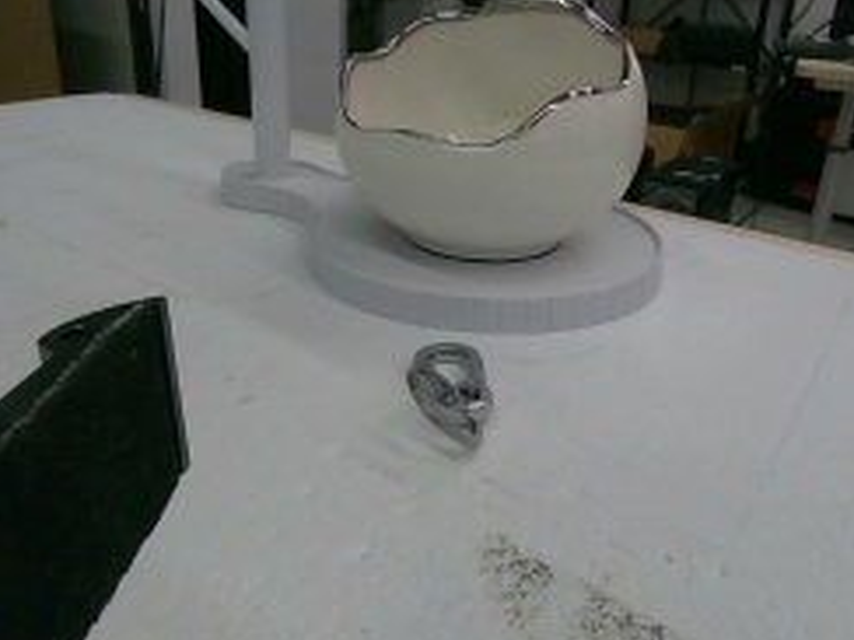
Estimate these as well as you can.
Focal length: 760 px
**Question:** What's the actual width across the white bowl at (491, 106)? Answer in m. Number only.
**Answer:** 0.12

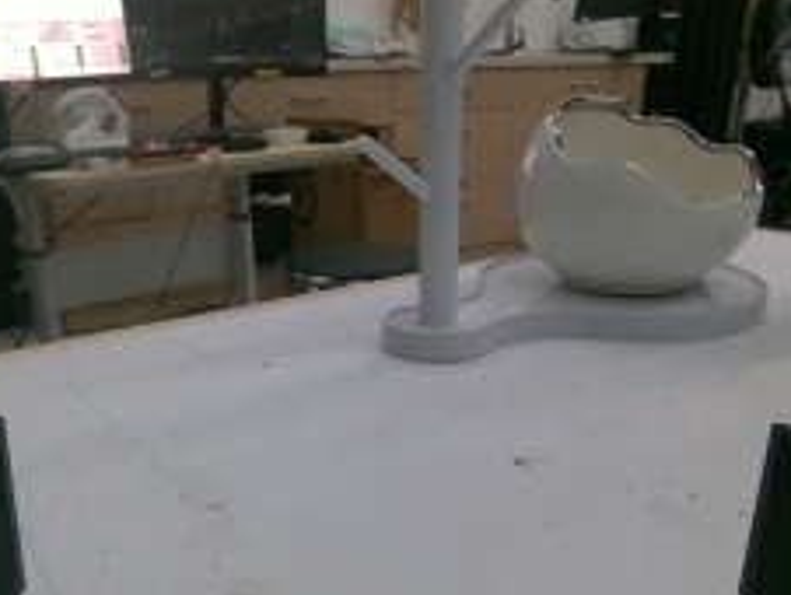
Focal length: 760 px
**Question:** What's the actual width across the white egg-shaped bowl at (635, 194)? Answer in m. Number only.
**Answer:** 0.13

